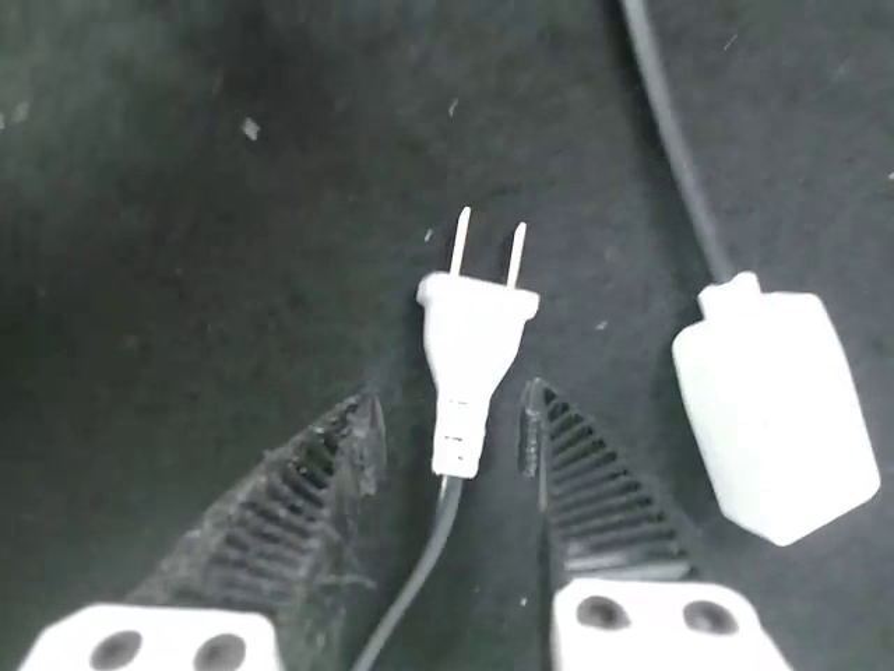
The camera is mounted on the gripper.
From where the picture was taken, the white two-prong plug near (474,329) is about 12.1 centimeters away.
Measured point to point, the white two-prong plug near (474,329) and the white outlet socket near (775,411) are 6.8 centimeters apart.
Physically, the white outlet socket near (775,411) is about 5.8 centimeters in length.
